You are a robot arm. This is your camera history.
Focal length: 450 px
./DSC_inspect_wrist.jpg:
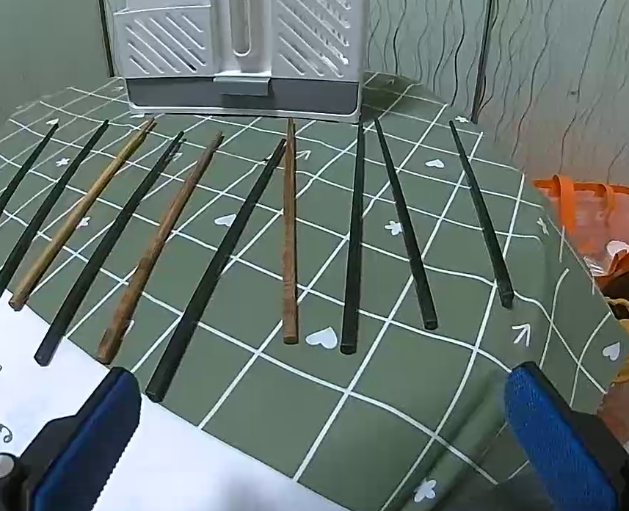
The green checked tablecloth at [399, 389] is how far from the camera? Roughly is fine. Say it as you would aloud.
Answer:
eight inches
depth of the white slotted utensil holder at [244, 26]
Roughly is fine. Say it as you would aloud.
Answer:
fourteen inches
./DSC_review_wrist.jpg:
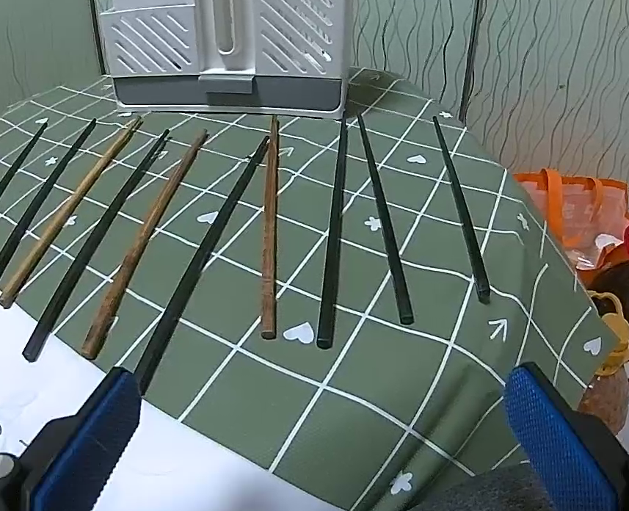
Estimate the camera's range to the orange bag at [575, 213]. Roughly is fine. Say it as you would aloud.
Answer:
twenty-seven inches
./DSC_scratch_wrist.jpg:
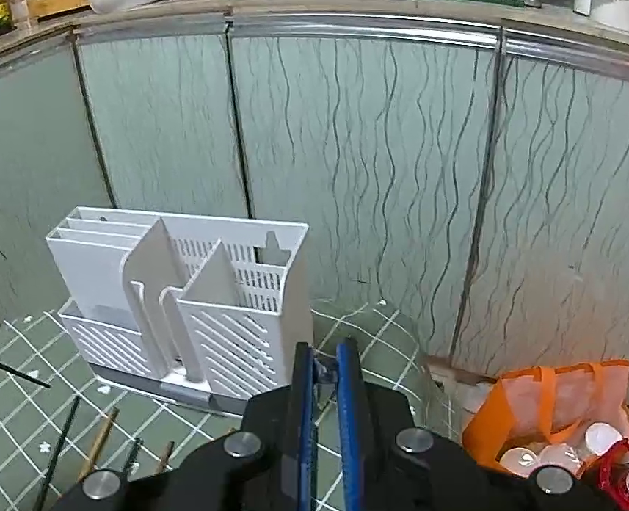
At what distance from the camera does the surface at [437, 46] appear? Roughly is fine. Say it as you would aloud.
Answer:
twenty-two inches
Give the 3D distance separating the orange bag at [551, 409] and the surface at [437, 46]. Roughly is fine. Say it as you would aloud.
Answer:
twenty-three inches
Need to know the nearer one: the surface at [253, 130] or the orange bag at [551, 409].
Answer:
the orange bag at [551, 409]
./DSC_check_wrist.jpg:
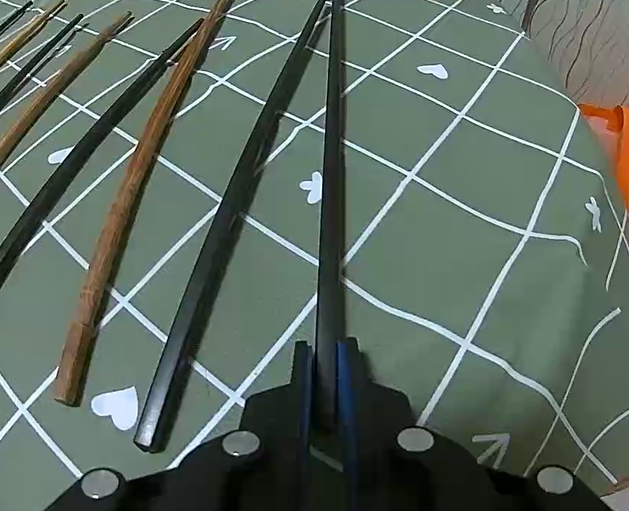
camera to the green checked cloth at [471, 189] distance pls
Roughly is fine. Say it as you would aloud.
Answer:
six inches
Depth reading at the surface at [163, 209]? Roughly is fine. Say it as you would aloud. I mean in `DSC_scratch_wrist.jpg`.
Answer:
forty-one inches
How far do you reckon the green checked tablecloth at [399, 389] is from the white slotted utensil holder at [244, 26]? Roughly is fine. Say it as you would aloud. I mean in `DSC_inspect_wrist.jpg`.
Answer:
thirteen inches
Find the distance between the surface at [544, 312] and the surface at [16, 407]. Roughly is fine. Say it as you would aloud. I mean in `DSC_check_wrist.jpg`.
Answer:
seven inches
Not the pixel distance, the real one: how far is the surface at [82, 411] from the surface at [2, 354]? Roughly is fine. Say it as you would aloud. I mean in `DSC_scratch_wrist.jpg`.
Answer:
seven inches
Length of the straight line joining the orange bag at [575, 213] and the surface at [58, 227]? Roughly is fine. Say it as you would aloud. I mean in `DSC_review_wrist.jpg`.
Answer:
twenty-nine inches
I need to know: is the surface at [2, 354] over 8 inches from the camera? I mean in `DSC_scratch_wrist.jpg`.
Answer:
yes
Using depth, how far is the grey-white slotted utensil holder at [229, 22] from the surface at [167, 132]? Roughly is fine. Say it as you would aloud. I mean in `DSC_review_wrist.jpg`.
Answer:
five inches
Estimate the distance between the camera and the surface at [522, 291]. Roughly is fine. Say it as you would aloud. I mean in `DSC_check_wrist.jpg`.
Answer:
five inches
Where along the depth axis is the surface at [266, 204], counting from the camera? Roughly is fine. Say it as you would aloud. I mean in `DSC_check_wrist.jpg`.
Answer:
six inches
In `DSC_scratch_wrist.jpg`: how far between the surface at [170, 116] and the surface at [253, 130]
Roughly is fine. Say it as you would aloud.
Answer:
eight inches
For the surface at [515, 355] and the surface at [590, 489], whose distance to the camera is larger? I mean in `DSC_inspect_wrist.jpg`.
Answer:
the surface at [515, 355]
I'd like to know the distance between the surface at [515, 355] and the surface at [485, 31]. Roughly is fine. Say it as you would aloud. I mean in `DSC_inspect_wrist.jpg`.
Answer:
twenty-six inches
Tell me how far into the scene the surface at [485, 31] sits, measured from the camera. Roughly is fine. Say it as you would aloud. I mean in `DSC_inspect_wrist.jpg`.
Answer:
twenty-seven inches
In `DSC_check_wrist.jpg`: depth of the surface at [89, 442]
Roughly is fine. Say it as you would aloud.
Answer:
four inches
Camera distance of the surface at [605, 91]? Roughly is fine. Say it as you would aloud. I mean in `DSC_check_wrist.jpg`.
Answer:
twenty-two inches
